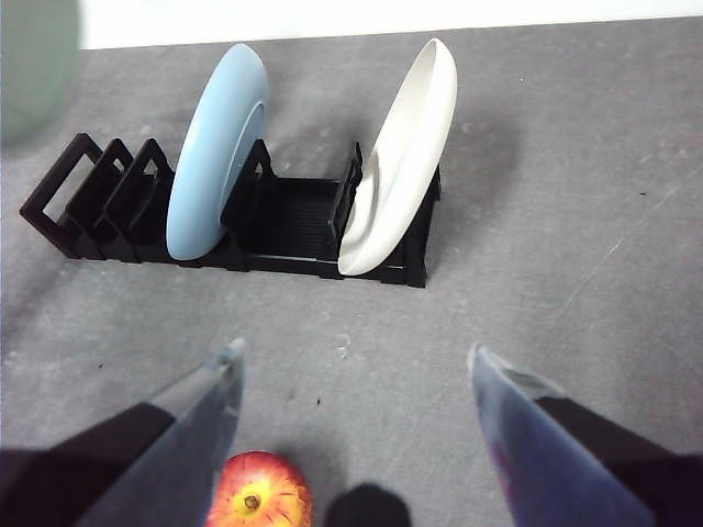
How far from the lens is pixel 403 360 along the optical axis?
411 millimetres

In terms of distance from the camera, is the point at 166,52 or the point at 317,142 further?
the point at 166,52

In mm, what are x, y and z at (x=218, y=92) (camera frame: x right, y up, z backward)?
(-102, 122, -357)

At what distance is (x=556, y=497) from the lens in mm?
90

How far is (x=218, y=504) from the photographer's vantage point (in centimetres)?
31.4

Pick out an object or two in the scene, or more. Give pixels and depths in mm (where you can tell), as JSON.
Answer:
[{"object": "beige plate", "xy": [401, 154]}, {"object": "apple", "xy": [259, 490], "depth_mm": 313}, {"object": "blue plate", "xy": [218, 145], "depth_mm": 365}]

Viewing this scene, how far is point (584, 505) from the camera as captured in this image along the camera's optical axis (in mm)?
81

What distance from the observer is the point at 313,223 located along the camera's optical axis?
51.2 cm

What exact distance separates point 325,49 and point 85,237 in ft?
1.33

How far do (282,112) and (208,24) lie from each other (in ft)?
0.82

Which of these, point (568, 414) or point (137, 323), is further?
point (137, 323)

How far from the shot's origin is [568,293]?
16.40 inches

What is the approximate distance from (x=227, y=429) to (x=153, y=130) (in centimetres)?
63.7

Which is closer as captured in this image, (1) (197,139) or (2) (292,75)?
(1) (197,139)

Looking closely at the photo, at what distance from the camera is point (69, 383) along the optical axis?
1.493 feet

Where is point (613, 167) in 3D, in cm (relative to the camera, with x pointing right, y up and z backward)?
(24.5, 9.2, -48.2)

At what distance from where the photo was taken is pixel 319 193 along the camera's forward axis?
531 mm

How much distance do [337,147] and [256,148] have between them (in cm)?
12.5
